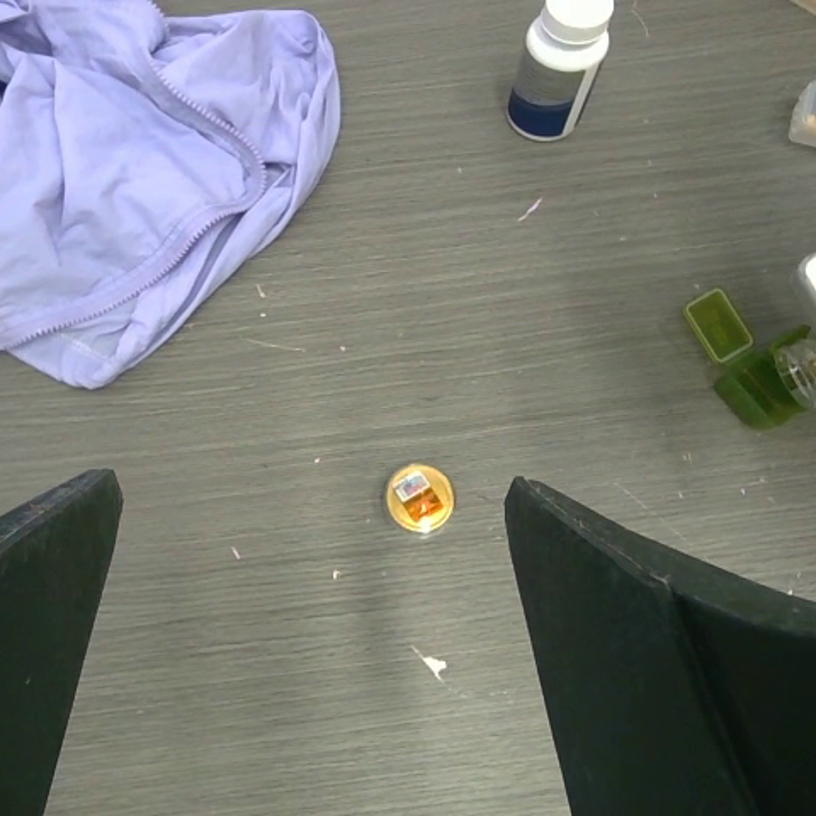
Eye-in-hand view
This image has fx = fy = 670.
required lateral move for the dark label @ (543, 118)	right
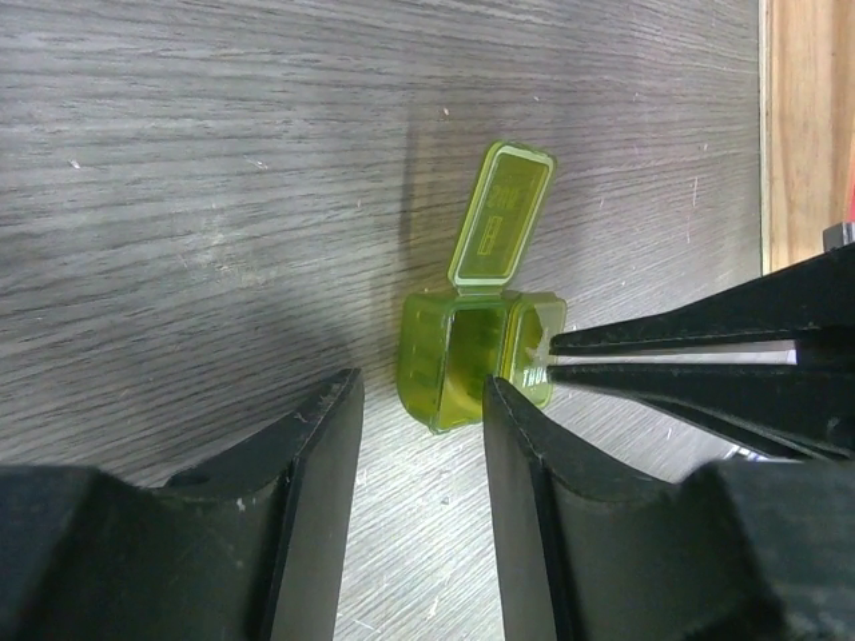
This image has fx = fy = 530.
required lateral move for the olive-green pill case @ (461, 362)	right
